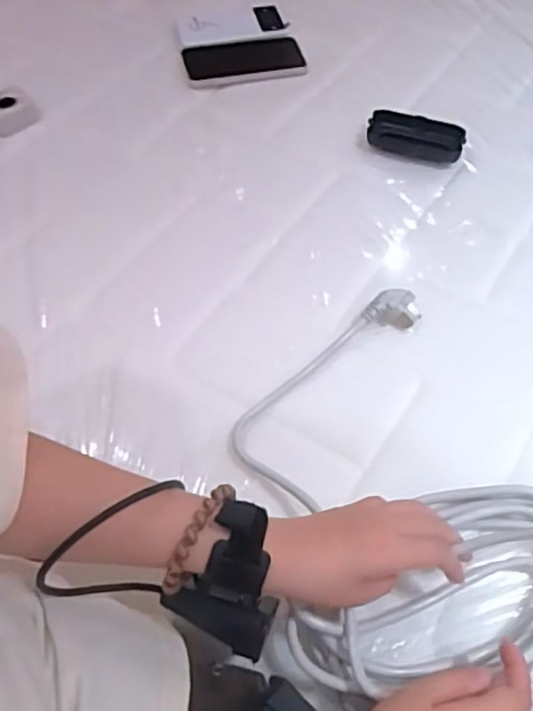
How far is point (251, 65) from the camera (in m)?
0.824
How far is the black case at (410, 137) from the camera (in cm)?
74.0
